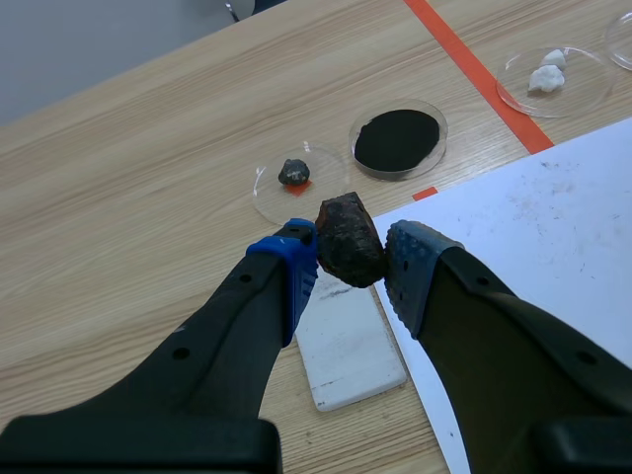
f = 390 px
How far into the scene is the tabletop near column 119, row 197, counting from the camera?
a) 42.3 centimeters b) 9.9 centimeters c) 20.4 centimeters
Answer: a) 42.3 centimeters
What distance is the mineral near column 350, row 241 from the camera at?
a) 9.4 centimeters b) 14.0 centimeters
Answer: b) 14.0 centimeters
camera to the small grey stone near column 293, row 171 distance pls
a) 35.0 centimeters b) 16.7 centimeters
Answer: a) 35.0 centimeters
